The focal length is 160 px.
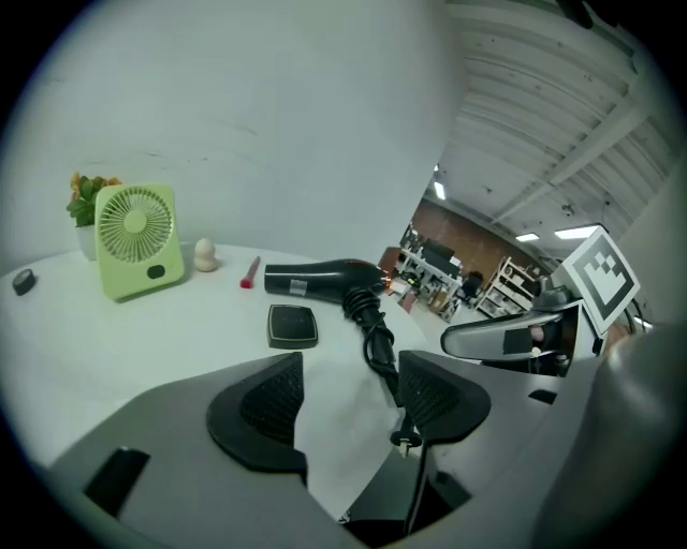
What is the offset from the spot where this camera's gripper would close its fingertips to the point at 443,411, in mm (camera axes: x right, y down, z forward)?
(33, 4, -61)

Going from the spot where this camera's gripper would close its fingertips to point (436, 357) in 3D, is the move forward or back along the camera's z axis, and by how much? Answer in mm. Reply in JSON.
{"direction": "back", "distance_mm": 41}

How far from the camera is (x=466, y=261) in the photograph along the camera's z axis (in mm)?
4532

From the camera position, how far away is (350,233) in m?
0.80

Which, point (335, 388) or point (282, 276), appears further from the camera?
point (282, 276)

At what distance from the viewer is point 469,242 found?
4.42m

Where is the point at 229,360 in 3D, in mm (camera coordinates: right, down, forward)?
(-129, 98, 144)

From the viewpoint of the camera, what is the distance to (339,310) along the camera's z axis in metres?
0.30

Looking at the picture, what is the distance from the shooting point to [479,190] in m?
2.96

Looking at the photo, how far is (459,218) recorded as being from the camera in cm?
451.2

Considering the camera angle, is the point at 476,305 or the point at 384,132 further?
the point at 476,305

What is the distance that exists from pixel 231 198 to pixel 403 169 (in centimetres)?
90.4

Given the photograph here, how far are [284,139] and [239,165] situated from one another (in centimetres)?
13.3

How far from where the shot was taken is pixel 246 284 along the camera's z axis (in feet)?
0.81

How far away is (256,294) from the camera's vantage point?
0.813 feet

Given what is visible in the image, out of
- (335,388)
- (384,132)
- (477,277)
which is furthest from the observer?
(477,277)

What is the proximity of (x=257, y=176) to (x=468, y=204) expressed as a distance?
5.77m

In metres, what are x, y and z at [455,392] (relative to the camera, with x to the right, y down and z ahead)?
(0.041, 0.045, 0.046)

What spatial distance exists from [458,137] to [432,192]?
129.55 inches

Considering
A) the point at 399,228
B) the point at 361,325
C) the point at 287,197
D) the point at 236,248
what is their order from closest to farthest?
the point at 361,325, the point at 236,248, the point at 287,197, the point at 399,228

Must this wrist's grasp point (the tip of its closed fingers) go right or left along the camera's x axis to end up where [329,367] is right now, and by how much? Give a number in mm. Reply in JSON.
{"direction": "left", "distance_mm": 29}

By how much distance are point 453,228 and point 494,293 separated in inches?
95.83

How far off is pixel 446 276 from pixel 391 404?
322.4 cm

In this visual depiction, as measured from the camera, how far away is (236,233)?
37.5cm

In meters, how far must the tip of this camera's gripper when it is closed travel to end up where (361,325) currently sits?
0.13

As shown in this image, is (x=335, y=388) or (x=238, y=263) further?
(x=238, y=263)

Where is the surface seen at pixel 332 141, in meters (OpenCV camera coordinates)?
(-0.043, -0.413, 0.427)
